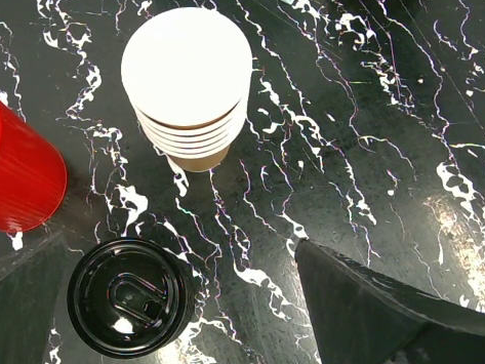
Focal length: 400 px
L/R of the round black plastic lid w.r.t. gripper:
left
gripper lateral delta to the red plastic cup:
5.7 inches to the left
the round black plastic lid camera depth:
12.4 inches
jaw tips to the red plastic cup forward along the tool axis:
5.1 inches
